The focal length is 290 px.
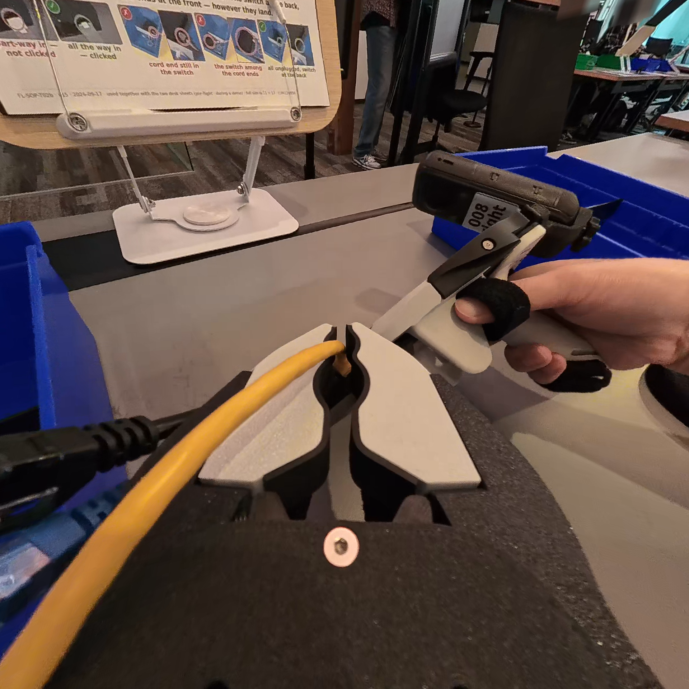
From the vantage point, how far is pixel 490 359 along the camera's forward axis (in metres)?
0.16

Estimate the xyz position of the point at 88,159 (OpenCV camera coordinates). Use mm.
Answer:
(-2091, -1511, 2361)

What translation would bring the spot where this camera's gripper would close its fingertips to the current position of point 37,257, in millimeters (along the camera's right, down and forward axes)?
(-185, -45, 31)

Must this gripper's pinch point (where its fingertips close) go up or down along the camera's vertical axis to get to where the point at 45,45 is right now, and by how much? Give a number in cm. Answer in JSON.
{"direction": "up", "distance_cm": 21.2}

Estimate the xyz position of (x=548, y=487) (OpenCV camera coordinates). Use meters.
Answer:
(0.148, 0.103, 0.209)

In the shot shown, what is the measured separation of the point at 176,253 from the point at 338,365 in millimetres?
323

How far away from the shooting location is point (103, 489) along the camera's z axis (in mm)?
130

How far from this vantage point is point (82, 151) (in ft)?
8.12

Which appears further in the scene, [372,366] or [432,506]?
[372,366]

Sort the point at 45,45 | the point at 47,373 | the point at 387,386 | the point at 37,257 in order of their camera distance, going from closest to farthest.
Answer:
the point at 387,386, the point at 47,373, the point at 37,257, the point at 45,45

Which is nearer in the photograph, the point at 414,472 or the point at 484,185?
the point at 414,472

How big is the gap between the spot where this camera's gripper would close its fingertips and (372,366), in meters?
0.05

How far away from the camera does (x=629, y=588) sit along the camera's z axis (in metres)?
0.17

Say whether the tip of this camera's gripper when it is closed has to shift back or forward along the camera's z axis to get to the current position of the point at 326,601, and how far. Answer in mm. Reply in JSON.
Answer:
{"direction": "back", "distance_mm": 101}

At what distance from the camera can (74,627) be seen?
0.135 feet

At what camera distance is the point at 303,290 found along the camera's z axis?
0.33 m

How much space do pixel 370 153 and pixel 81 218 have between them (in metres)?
2.83

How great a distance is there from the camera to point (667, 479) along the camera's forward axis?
22.0 cm

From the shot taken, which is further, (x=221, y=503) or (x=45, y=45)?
(x=45, y=45)

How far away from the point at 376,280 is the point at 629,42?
4.82m

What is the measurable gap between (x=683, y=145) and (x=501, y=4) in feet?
4.48

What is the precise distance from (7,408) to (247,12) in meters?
0.39

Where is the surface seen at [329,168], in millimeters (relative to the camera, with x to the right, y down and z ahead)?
(-129, -1561, 2569)

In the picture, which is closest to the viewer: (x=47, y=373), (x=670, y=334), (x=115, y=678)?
(x=115, y=678)

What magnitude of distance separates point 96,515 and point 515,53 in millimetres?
1378

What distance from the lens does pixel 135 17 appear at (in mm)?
232

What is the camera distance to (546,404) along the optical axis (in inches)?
10.12
